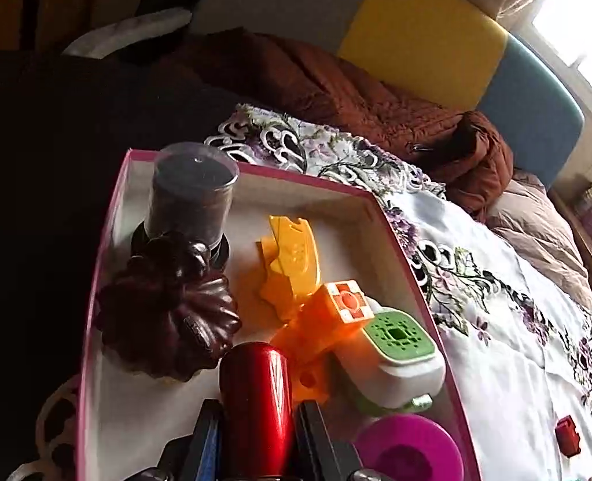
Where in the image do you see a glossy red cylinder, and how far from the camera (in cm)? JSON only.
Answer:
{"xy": [258, 409], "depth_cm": 10.1}

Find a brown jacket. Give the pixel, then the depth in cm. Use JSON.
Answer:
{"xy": [383, 102], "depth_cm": 70.8}

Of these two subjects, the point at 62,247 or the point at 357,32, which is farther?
the point at 357,32

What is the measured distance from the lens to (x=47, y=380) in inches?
4.99

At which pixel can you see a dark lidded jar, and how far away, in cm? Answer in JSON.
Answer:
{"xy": [189, 201], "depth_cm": 15.9}

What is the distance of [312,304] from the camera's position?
14.8 centimetres

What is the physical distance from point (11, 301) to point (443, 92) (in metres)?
0.976

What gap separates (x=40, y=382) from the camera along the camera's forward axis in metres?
0.124

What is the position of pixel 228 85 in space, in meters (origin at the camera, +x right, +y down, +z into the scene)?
(-0.118, -0.301, 0.629)

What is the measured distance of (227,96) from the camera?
1.301 ft

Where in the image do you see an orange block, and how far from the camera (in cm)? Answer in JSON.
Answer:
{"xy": [325, 328], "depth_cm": 14.6}

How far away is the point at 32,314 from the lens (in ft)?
0.475

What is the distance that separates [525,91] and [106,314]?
1.106 metres

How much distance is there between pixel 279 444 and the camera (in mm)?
95

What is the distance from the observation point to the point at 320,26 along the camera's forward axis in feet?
2.569

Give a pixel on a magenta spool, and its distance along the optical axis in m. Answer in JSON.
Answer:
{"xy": [409, 458], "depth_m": 0.137}

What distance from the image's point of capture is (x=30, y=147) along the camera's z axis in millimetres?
228

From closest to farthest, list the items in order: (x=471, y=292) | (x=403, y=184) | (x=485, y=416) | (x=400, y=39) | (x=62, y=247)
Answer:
(x=62, y=247), (x=485, y=416), (x=471, y=292), (x=403, y=184), (x=400, y=39)

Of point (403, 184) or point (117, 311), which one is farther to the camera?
point (403, 184)

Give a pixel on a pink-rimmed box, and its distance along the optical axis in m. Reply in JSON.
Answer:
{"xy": [406, 270], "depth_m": 0.238}

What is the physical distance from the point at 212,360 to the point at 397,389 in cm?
8.2

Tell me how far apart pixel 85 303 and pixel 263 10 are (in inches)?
34.36

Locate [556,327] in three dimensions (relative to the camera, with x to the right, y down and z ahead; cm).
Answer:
(38.5, 9.9, 40.6)
